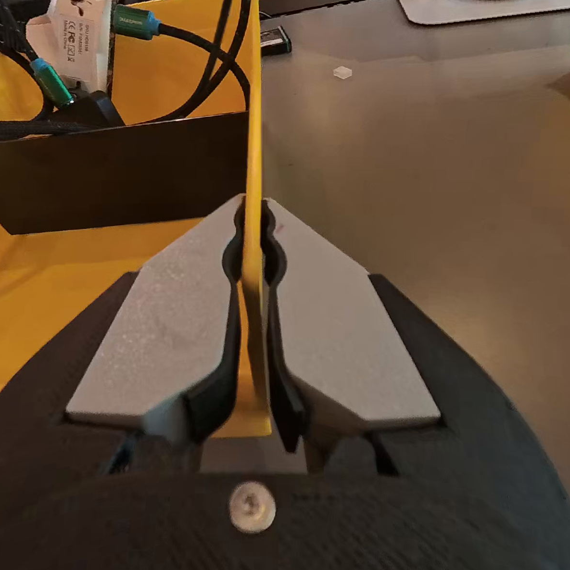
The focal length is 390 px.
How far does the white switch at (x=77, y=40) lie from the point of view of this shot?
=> 23.0 cm
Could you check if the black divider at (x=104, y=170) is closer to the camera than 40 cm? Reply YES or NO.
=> YES
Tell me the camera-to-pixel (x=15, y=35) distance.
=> 21.4 cm
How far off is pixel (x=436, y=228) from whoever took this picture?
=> 24.2 cm
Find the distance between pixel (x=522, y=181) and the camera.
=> 25.9 cm
